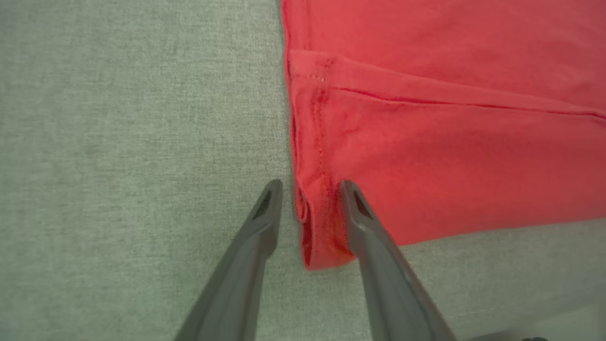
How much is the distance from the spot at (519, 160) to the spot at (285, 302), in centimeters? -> 15.1
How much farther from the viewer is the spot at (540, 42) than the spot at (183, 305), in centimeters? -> 5.8
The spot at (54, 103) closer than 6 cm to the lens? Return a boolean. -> False
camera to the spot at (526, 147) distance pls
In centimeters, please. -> 12.8
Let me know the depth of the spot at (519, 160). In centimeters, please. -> 12.7
